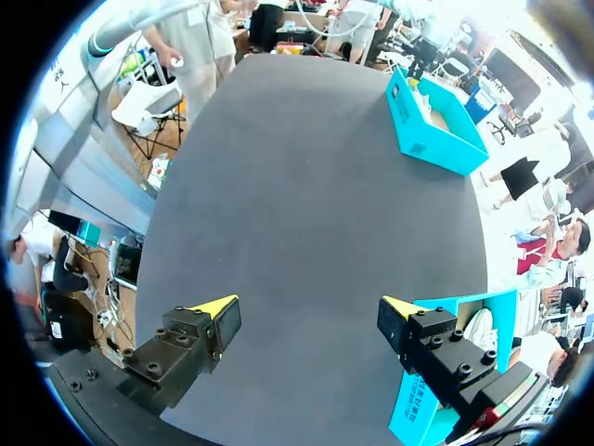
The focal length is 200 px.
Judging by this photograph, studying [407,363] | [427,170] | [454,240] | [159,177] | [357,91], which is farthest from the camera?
[159,177]

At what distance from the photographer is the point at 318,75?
601 millimetres

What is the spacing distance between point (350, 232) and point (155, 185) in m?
1.044

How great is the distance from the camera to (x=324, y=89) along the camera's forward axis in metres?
0.568

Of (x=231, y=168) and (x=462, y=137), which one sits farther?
(x=462, y=137)

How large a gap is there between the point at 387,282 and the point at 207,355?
389 mm

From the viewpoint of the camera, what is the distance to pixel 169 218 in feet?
1.230

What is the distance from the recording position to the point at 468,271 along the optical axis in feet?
1.368

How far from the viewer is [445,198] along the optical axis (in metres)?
0.478

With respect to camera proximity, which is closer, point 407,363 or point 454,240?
point 407,363

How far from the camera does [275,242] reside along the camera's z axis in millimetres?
389

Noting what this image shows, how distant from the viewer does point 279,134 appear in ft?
1.562

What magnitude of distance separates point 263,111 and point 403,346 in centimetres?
61.9

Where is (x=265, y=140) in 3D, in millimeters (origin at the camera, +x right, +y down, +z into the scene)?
(-116, -229, 465)

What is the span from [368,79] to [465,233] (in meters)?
0.719

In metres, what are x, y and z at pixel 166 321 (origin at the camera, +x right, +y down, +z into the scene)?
(-0.066, 0.043, 0.064)

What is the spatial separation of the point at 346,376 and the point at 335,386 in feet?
0.104

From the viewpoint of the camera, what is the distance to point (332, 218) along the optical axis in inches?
16.42

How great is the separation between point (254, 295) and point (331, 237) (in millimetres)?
196

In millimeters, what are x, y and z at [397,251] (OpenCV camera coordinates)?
(198, 52, 411)

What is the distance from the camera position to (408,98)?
43.7cm

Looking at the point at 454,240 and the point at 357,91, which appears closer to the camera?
the point at 454,240

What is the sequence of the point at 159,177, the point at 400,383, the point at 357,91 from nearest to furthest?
1. the point at 400,383
2. the point at 357,91
3. the point at 159,177
